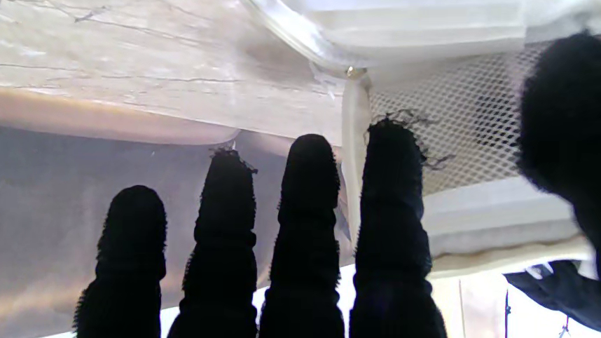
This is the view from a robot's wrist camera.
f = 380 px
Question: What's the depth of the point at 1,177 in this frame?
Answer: 30.9cm

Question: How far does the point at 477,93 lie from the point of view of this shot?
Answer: 20.4cm

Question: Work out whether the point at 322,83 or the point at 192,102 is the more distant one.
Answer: The point at 192,102

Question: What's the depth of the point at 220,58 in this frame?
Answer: 25.0cm

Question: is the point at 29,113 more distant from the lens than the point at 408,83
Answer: Yes

